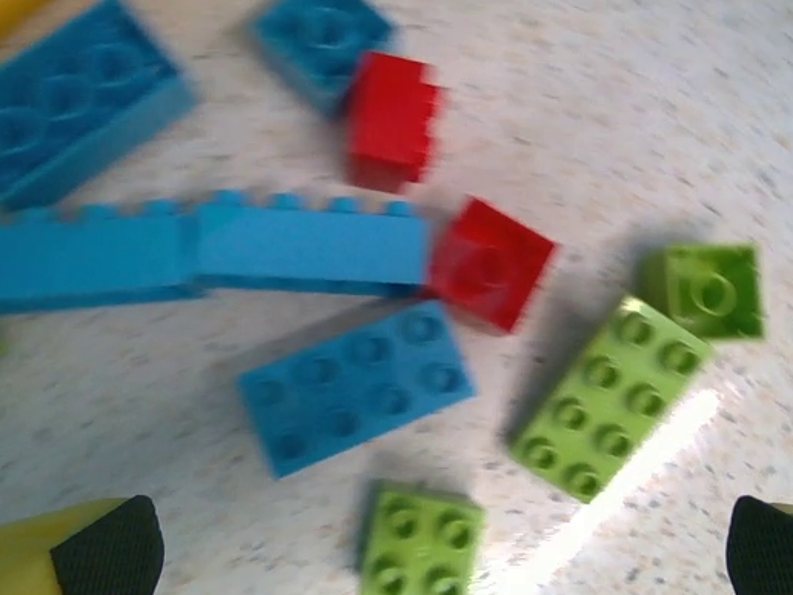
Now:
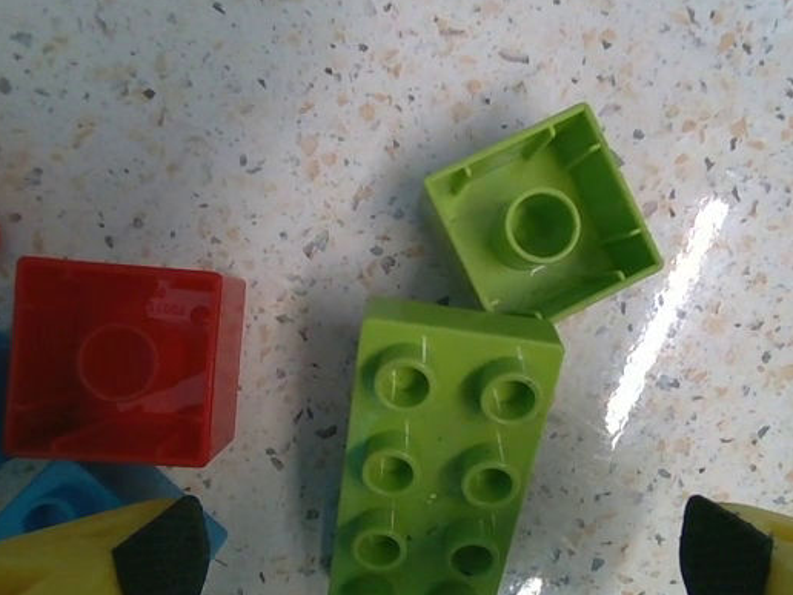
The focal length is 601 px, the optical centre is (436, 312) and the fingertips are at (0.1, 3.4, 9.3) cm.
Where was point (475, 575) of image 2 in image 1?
[616, 456]
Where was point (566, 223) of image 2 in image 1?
[718, 300]
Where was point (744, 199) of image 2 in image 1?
out of view
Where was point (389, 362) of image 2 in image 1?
[636, 319]
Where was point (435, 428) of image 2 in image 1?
[634, 365]
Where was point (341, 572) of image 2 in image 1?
[543, 426]
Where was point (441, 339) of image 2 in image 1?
[661, 320]
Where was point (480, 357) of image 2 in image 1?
[678, 337]
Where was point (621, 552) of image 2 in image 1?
[670, 503]
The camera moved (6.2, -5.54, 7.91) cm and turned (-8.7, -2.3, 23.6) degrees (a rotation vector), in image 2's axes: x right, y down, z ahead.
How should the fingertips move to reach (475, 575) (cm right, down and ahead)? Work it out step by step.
Match in image 1: (616, 456)
Lens distortion: small
With the camera's turn undone = (616, 456) rotated by (8.7, 2.3, -23.6) degrees = (663, 278)
Disparity in y = 278 - 575 = -297 px
Pixels from centre = 278 - 312 = -34 px
Depth = (focal length × move down - pixels from centre × move ahead) / disparity = (601 × (-5.54) - (-34) × 7.91) / (-297) = (-3329.54 - (-268.94)) / (-297) = -3060.6 / (-297) = 10.3 cm
Right of the camera = (x - centre x) × depth / focal length = (475 - 436) × 10.3 / 601 = 0.7 cm
Down from the camera = (y - centre y) × depth / focal length = (575 - 312) × 10.3 / 601 = 4.5 cm
From the fingertips = (right, down, depth) - fingertips = (0.7, 4.5, 10.3) - (0.1, 3.4, 9.3) = (0.6, 1.1, 1.0) cm
Between the fingers? maybe
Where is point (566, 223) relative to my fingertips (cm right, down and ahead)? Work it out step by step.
Match in image 1: (718, 300)
Lens distortion: small
With the camera's turn undone = (718, 300) rotated by (8.7, 2.3, -23.6) degrees = (707, 86)
Disparity in x = 707 - 566 = 141 px
Pixels from centre = 707 - 436 = 271 px
Depth = (focal length × move right - pixels from centre × move ahead) / disparity = (601 × 6.2 - 271 × 7.91) / 141 = (3726.2 - 2143.61) / 141 = 1582.59 / 141 = 11.2 cm
Right of the camera = (x - centre x) × depth / focal length = (566 - 436) × 11.2 / 601 = 2.4 cm
Down from the camera = (y - centre y) × depth / focal length = (223 - 312) × 11.2 / 601 = -1.7 cm
From the fingertips = (right, down, depth) - fingertips = (2.4, -1.7, 11.2) - (0.1, 3.4, 9.3) = (2.3, -5.1, 1.9) cm
Between the fingers? no
